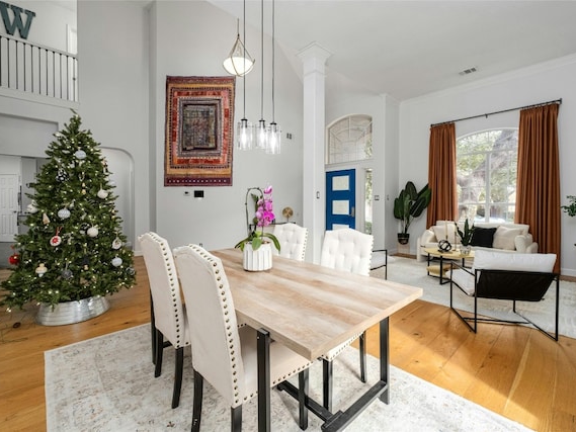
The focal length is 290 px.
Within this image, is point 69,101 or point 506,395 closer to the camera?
point 506,395

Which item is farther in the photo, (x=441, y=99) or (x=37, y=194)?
(x=441, y=99)

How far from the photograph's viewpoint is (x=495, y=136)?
16.7ft

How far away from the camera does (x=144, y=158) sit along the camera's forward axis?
18.7ft

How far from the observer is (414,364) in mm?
2037

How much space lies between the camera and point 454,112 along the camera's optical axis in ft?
17.9

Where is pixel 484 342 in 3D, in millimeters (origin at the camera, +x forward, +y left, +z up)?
(2361, -1572, -1015)

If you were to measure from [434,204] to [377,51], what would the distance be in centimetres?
304

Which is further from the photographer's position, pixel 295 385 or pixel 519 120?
pixel 519 120

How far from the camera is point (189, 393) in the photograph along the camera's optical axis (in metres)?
1.71

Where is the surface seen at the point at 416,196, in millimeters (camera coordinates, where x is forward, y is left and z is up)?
(5838, -2560, 386)

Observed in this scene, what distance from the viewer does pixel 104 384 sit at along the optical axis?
176 centimetres

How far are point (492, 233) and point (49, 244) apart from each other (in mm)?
5904

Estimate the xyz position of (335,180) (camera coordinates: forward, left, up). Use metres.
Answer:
(6.89, -1.12, 0.84)

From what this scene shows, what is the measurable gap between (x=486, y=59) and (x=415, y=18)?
178 centimetres

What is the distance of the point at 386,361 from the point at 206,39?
6.41 m

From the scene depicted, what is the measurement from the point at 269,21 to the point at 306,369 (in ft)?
12.0

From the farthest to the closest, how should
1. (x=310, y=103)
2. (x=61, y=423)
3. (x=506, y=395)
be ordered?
(x=310, y=103) → (x=506, y=395) → (x=61, y=423)

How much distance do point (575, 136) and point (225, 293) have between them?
224 inches

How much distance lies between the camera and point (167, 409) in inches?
61.6

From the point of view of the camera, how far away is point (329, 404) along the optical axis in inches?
61.0

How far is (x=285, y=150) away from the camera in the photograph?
700cm

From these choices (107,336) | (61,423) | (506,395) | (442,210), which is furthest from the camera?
(442,210)
